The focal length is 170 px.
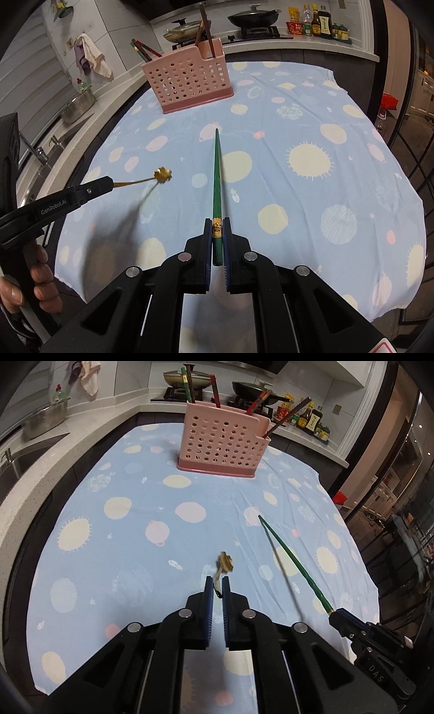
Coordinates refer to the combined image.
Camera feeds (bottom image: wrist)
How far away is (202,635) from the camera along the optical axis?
68 millimetres

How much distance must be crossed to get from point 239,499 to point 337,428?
4.241 ft

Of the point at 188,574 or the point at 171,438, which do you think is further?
the point at 171,438

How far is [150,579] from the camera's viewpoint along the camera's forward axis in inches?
7.16

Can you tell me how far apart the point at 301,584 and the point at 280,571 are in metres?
0.04

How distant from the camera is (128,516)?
8.88 inches

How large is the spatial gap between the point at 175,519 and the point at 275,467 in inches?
14.50

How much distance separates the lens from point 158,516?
23.9cm

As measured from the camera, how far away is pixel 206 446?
291 millimetres

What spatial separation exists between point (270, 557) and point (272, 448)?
47.4cm

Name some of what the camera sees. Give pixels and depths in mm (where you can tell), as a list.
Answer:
- holder [222,442]: 288 mm
- sink [24,455]
- green chopstick [303,574]
- flower-shaped bowl [225,563]: 214 mm

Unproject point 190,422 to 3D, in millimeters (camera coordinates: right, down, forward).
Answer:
(-48, -208, 248)

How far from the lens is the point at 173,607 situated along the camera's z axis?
0.17 meters

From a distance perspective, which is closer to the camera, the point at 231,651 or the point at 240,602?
the point at 240,602

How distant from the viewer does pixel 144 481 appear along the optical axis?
0.917 feet

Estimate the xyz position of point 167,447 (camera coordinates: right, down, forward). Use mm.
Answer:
(-127, -228, 372)

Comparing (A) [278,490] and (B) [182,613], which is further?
(A) [278,490]

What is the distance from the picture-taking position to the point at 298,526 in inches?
12.08
